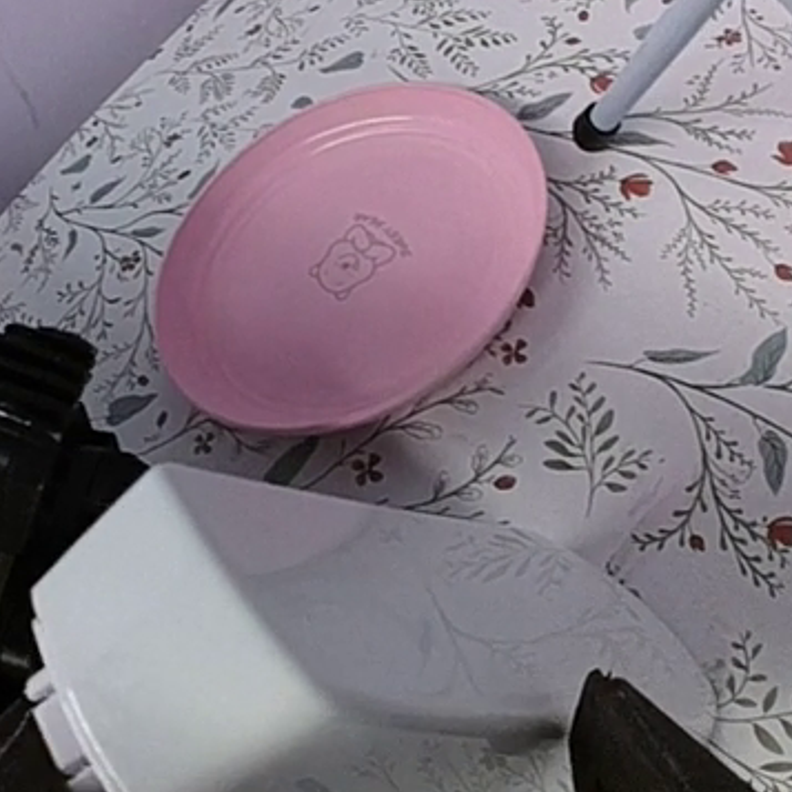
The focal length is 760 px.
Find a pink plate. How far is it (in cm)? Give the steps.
Location: (358, 254)
Opposite edges: (178, 383), (525, 136)
Size in pixels = √((525 − 178)² + (383 − 136)²) = 426 px
Actual size ≈ 19.4 cm
Distance from the camera = focal length × actual size ÷ size in pixels = 760 × 19.4 ÷ 426 = 34.6 cm
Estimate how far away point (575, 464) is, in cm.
26.3
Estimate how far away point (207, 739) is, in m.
0.069
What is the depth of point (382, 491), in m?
0.295
